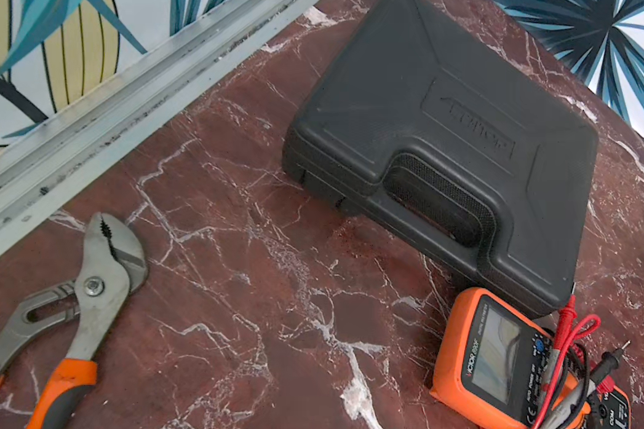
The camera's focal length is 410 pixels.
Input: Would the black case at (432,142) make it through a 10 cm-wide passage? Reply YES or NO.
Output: NO.
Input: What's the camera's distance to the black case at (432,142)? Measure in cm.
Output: 29.9
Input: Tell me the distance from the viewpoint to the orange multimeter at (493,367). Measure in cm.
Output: 28.0
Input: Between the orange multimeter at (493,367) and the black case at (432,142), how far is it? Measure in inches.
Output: 6.1
